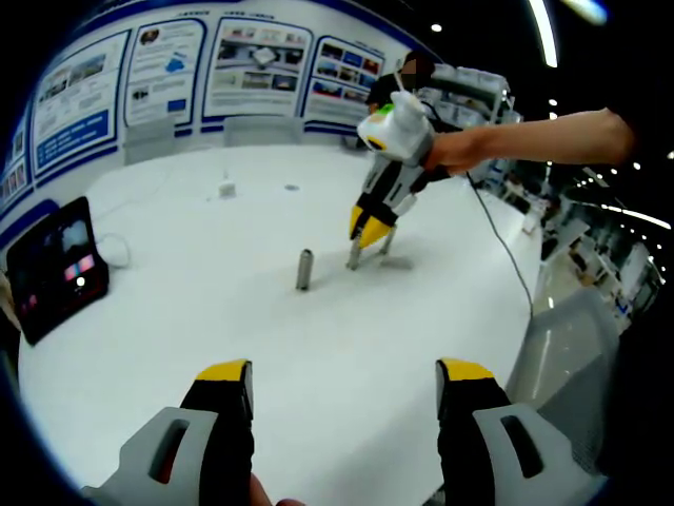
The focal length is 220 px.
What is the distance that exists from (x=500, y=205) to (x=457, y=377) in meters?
1.515

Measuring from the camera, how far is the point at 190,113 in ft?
4.169

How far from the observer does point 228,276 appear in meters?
0.264

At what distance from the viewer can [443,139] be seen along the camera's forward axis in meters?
0.228

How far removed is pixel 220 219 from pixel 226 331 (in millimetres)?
238

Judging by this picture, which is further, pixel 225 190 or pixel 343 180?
pixel 343 180

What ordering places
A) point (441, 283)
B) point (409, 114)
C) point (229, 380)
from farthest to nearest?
point (441, 283) → point (409, 114) → point (229, 380)

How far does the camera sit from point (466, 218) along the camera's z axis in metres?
0.668

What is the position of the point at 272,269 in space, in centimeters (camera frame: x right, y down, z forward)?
(-9.3, 1.5, 29.3)

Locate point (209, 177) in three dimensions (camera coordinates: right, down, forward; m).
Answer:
(-0.363, -0.222, 0.512)

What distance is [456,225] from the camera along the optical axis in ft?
1.923

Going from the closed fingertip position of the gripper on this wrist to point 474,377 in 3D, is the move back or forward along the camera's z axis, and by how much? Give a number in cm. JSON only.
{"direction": "back", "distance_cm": 3.6}

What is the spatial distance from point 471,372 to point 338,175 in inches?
27.68

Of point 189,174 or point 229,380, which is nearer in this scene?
point 229,380

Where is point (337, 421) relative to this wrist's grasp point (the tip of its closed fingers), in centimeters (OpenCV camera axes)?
(-0.6, 8.4, 4.2)

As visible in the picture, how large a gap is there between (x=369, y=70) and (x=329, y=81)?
0.580 m

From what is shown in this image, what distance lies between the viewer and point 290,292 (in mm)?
268

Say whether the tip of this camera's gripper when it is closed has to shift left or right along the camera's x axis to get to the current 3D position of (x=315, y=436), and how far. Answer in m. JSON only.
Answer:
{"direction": "left", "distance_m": 0.025}

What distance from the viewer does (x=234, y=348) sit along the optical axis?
191mm

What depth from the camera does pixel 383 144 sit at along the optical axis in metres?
0.221

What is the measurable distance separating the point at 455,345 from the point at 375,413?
0.145 metres

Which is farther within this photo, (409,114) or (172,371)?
(409,114)

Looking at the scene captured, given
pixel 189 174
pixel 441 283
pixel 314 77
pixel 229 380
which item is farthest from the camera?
pixel 314 77

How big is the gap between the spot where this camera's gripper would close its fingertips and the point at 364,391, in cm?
10.0

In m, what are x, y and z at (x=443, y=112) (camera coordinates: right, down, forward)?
(1.224, -1.726, 2.026)

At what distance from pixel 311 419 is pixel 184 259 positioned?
26.5 cm

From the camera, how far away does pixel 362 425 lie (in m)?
0.157
